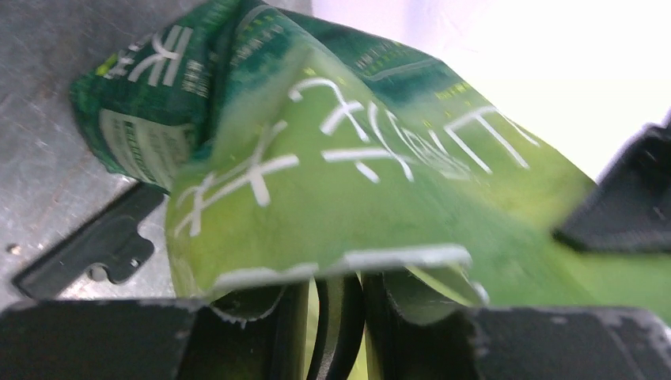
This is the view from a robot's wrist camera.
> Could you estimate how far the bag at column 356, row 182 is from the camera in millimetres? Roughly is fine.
About 93 millimetres.
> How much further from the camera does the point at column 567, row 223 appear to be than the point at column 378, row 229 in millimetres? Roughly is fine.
About 44 millimetres.
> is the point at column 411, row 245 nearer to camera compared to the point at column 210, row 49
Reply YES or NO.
YES.
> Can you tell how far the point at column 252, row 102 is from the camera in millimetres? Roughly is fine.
About 118 millimetres.
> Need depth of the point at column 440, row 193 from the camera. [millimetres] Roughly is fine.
About 105 millimetres.
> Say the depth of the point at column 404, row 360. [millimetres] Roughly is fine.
About 56 millimetres.
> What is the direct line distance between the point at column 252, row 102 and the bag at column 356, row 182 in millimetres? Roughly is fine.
About 52 millimetres.
